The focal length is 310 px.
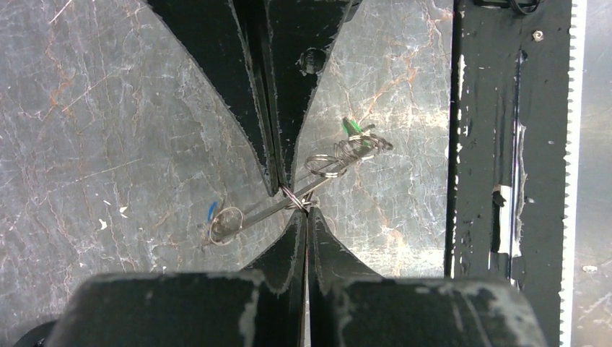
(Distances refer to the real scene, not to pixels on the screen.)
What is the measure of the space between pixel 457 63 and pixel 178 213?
0.323 m

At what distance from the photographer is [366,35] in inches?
12.49

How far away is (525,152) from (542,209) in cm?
6.1

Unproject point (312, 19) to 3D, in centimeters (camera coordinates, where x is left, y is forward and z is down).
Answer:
(0.0, 7.4, -3.7)

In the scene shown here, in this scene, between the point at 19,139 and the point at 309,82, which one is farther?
the point at 19,139

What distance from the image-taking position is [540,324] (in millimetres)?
318

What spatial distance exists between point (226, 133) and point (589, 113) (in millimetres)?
374

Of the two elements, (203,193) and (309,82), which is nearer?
(309,82)

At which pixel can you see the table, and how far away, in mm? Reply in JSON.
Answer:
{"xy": [108, 108], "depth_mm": 313}

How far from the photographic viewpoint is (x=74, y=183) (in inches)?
12.32

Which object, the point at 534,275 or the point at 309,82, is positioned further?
the point at 534,275

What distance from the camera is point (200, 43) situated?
0.080m

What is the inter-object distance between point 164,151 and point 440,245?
0.974ft

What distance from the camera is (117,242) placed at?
1.030 feet

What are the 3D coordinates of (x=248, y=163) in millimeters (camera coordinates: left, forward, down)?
(63, 316, -12)

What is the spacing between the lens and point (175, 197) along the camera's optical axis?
0.315m

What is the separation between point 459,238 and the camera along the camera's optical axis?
1.049ft

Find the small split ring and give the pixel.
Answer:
[296, 199]

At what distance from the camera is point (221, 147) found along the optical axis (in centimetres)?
31.5
